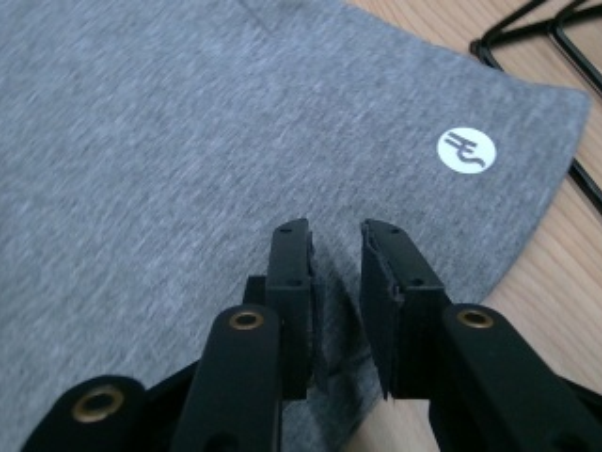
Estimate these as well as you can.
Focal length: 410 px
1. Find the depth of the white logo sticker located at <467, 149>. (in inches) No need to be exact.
about 5 in
